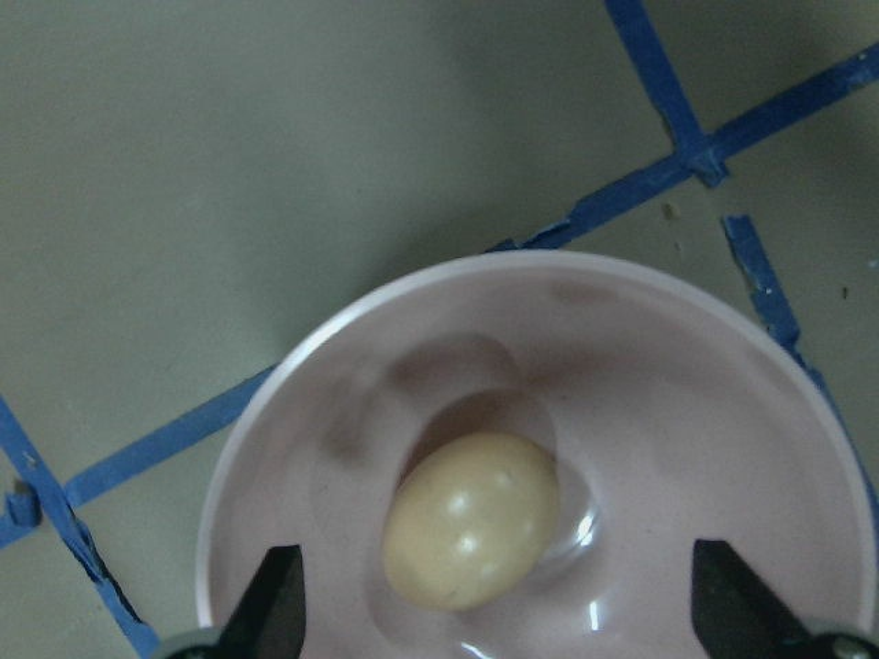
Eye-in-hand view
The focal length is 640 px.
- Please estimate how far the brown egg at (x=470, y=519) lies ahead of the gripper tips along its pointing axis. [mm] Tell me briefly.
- Approximately 14 millimeters.
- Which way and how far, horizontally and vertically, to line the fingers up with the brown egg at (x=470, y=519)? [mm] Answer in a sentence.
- The move is 5 millimeters left and 5 millimeters up.
